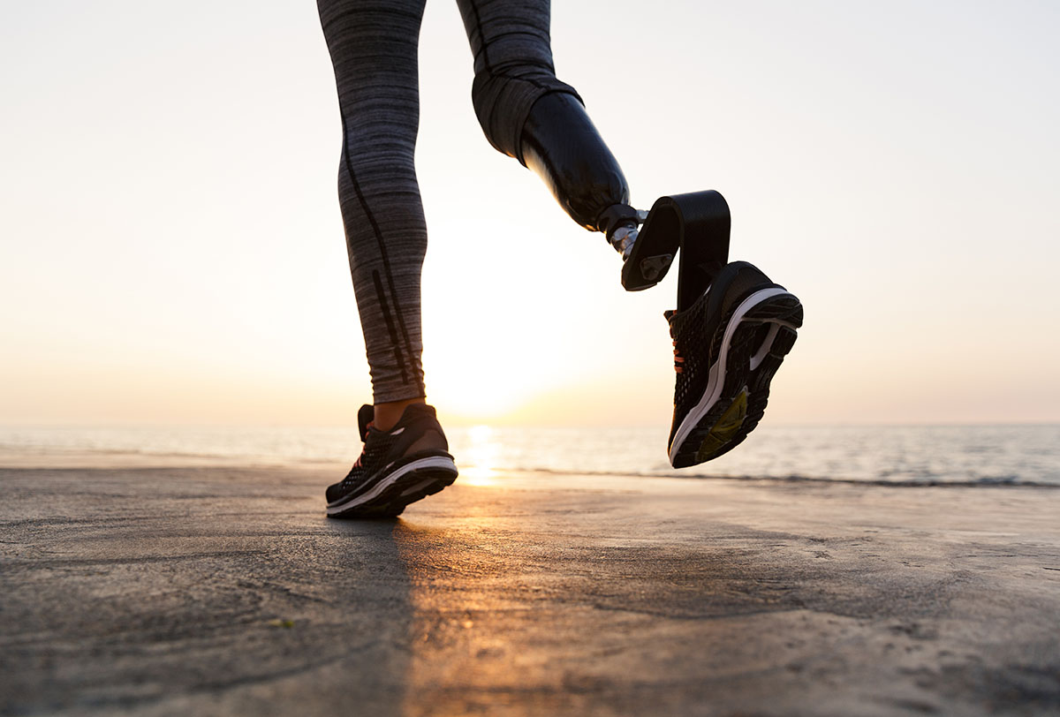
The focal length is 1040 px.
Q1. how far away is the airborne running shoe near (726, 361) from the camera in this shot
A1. 1.21 metres.

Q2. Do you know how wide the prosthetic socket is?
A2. 0.09 metres.

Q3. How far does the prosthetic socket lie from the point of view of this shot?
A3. 1.30 metres.

